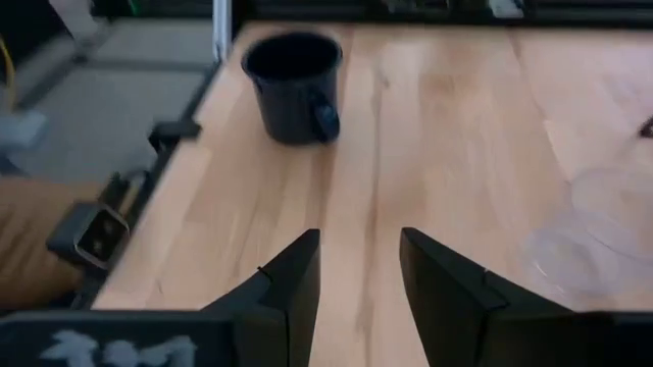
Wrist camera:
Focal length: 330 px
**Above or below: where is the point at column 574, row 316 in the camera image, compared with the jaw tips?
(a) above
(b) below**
b

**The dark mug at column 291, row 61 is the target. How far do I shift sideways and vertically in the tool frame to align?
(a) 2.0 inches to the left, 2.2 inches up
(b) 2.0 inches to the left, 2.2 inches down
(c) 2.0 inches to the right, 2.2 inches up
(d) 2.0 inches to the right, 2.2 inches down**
a

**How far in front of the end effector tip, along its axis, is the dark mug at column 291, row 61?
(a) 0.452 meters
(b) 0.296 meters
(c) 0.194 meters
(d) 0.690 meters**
b

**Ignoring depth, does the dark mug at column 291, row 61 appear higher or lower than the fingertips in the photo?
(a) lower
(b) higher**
b

